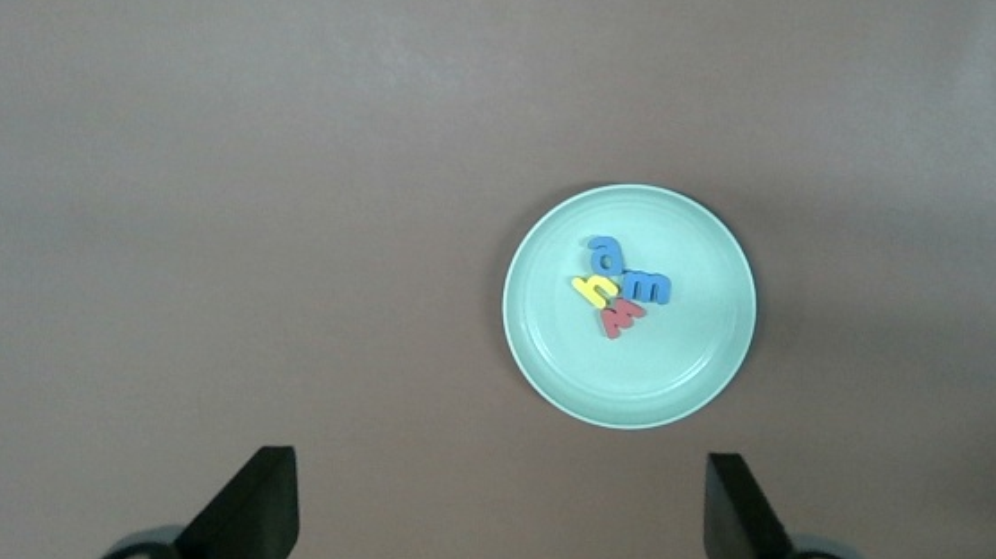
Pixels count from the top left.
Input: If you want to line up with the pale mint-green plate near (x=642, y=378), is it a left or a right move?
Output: right
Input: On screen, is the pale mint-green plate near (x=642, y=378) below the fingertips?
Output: no
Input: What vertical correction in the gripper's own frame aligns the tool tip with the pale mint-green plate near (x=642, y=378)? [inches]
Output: down by 4.1
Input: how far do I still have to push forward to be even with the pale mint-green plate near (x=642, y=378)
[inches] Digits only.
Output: 16.1
